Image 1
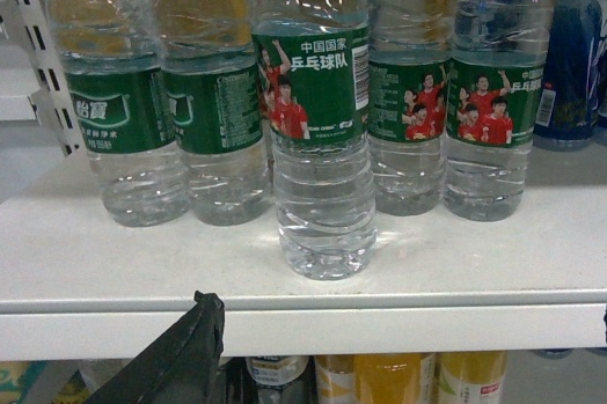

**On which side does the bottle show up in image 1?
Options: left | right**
left

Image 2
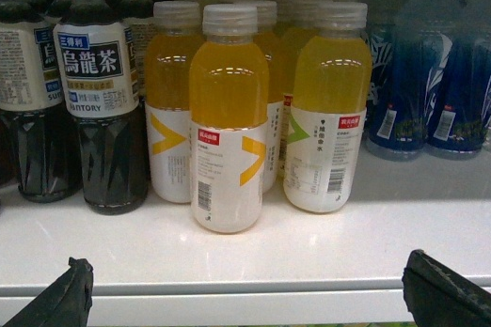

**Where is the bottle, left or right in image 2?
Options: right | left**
right

